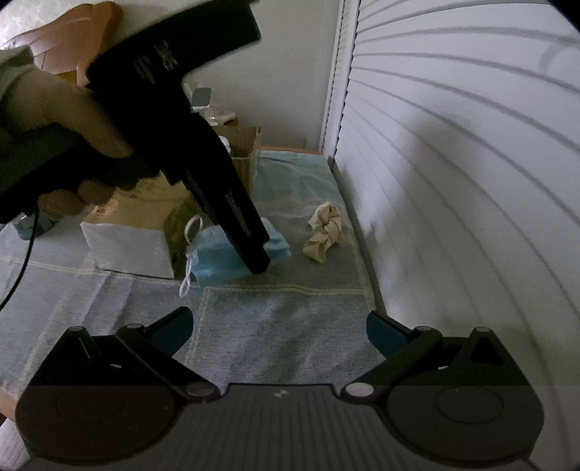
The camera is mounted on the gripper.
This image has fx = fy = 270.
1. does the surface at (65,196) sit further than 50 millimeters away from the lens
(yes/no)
yes
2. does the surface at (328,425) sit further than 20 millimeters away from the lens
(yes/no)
yes
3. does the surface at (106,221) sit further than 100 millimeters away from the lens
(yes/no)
yes
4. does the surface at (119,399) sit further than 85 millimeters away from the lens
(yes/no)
no
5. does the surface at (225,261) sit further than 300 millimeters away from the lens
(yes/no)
no
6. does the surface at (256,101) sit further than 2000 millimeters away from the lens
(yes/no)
no
